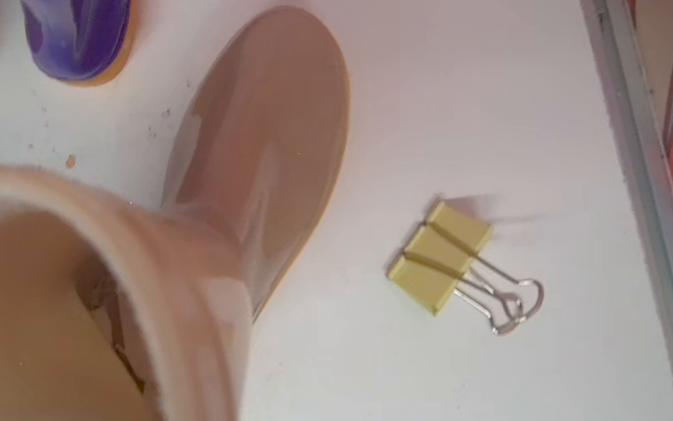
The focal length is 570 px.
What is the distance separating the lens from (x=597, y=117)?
0.381 m

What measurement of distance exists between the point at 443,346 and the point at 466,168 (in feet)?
0.312

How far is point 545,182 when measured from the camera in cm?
37.2

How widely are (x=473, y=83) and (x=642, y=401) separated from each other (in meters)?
0.182

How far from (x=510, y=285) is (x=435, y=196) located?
59 millimetres

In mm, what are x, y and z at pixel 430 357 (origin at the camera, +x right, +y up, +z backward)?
(46, -74, -350)

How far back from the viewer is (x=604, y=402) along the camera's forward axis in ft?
1.205

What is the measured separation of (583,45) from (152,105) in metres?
0.260

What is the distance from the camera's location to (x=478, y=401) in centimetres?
35.3

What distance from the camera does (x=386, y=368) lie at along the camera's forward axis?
344mm

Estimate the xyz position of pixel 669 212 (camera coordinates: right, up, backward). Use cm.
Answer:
(18.7, 0.3, -40.6)

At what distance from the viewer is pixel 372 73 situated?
355 mm

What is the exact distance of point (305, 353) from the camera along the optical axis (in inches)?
13.19

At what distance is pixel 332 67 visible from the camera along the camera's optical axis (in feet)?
1.133

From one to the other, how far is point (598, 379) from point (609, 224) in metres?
0.080

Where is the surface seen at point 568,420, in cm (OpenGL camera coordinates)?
(11.5, -10.2, -36.2)

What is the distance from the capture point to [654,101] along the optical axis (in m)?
0.432
